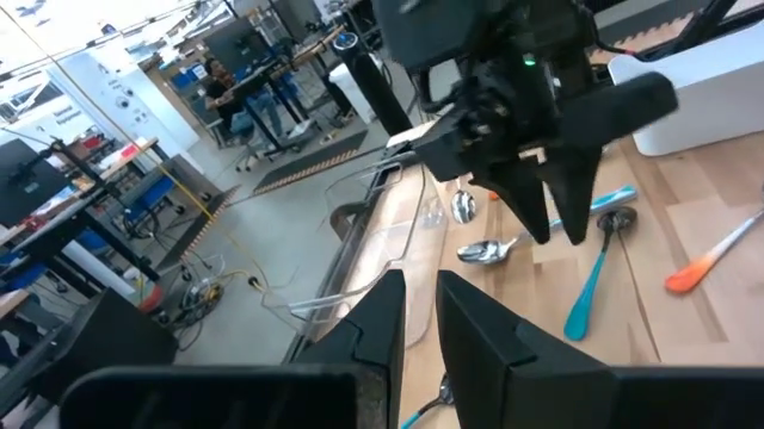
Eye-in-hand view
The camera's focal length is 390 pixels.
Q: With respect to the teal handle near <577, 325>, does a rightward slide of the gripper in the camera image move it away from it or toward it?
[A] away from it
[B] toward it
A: [B]
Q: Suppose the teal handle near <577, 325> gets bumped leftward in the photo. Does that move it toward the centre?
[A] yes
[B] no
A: [A]
